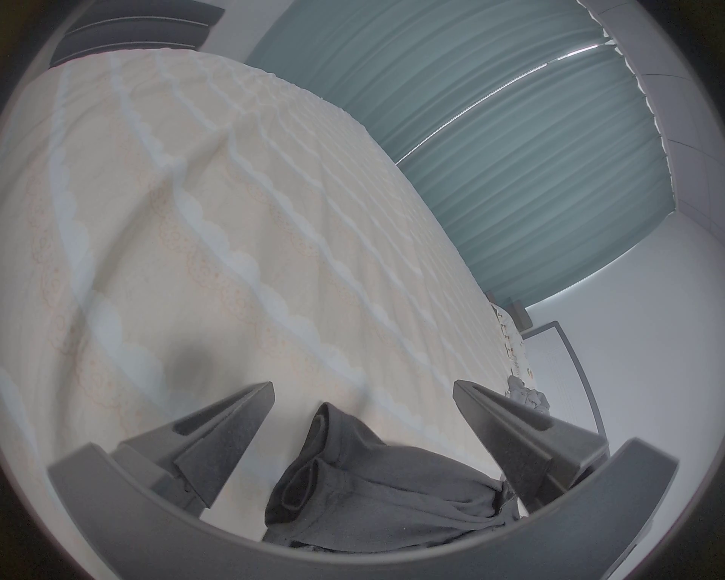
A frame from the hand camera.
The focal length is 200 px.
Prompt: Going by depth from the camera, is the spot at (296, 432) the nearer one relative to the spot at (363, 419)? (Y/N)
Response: Y

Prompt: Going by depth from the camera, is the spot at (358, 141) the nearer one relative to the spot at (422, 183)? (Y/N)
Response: Y

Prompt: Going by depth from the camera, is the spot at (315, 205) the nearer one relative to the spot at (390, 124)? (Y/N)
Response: Y

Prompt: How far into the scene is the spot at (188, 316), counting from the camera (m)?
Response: 0.077 metres

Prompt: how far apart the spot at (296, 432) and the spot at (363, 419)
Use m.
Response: 0.053 metres

